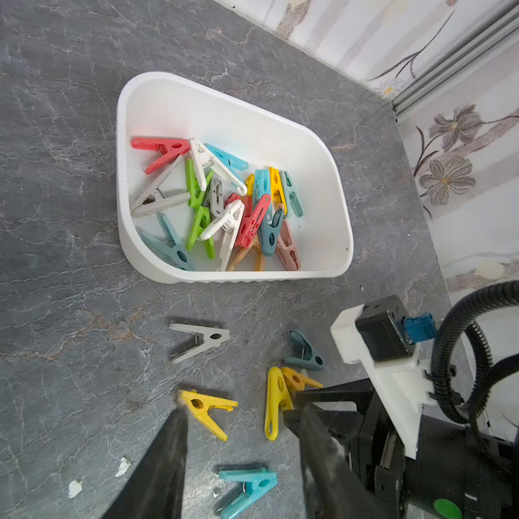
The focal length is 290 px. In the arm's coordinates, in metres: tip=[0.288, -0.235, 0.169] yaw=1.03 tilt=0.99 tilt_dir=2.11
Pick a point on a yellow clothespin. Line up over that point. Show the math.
Yellow clothespin: pixel (201, 402)
Going straight down, the gripper lands at: (120, 395)
Offset right in the picture ≈ 0.062 m
Offset up in the picture ≈ -0.007 m
Picture right, in the arm's axes = (cos(yaw), sin(yaw)) = (cos(1.03), sin(1.03)) = (0.515, 0.857)
Picture up, in the arm's axes = (-sin(yaw), cos(yaw)) = (-0.857, 0.515)
Move = offset right * picture right + offset up * picture up = 0.062 * (0.515, 0.857) + (-0.007) * (-0.857, 0.515) = (0.038, 0.050) m
Target = tip + move = (0.288, -0.235) + (0.038, 0.050) = (0.326, -0.185) m
Length of the move = sqrt(0.038^2 + 0.050^2) = 0.063 m
Already lined up (within 0.02 m)? 0.063 >= 0.02, so no
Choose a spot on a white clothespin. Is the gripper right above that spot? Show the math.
White clothespin: pixel (204, 157)
Going straight down, the gripper lands at: (120, 395)
Offset right in the picture ≈ 0.046 m
Offset up in the picture ≈ 0.203 m
Picture right, in the arm's axes = (cos(yaw), sin(yaw)) = (cos(1.03), sin(1.03)) = (0.515, 0.857)
Picture up, in the arm's axes = (-sin(yaw), cos(yaw)) = (-0.857, 0.515)
Move = offset right * picture right + offset up * picture up = 0.046 * (0.515, 0.857) + 0.203 * (-0.857, 0.515) = (-0.150, 0.144) m
Target = tip + move = (0.288, -0.235) + (-0.150, 0.144) = (0.138, -0.091) m
Length of the move = sqrt((-0.150)^2 + 0.144^2) = 0.208 m
Lined up (within 0.02 m)? 0.208 >= 0.02, so no
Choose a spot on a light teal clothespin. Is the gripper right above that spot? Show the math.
Light teal clothespin: pixel (258, 480)
Going straight down, the gripper lands at: (120, 395)
Offset right in the picture ≈ 0.118 m
Offset up in the picture ≈ -0.066 m
Picture right, in the arm's axes = (cos(yaw), sin(yaw)) = (cos(1.03), sin(1.03)) = (0.515, 0.857)
Picture up, in the arm's axes = (-sin(yaw), cos(yaw)) = (-0.857, 0.515)
Move = offset right * picture right + offset up * picture up = 0.118 * (0.515, 0.857) + (-0.066) * (-0.857, 0.515) = (0.117, 0.067) m
Target = tip + move = (0.288, -0.235) + (0.117, 0.067) = (0.405, -0.168) m
Length of the move = sqrt(0.117^2 + 0.067^2) = 0.135 m
Lined up (within 0.02 m)? 0.135 >= 0.02, so no
